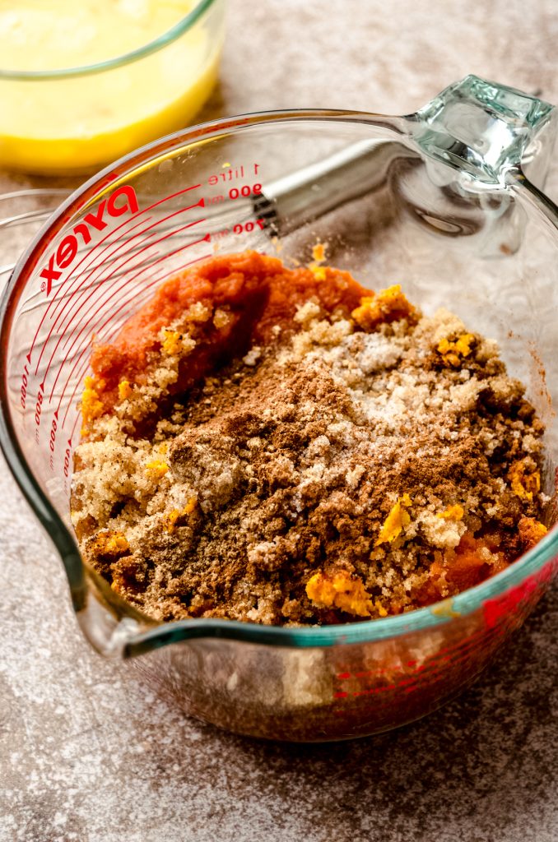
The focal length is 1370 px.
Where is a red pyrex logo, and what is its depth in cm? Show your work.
Pixel: (83, 231)
Edge pixels: (41, 277), (132, 187)
Size in the image = √((132 − 41)² + (277 − 187)²) = 128 px
Real size ≈ 3.8 cm
Depth = focal length × real size ÷ size in the image = 1370 × 3.8 ÷ 128 = 40.7 cm
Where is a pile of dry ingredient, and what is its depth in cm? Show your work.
Pixel: (301, 451)
Edge pixels: (81, 441), (541, 461)
Size in the image = √((541 − 81)² + (461 − 441)²) = 460 px
Real size ≈ 13.1 cm
Depth = focal length × real size ÷ size in the image = 1370 × 13.1 ÷ 460 = 39.0 cm
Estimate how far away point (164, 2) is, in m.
0.524
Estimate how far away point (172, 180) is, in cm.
41.8
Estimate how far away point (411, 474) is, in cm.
38.5
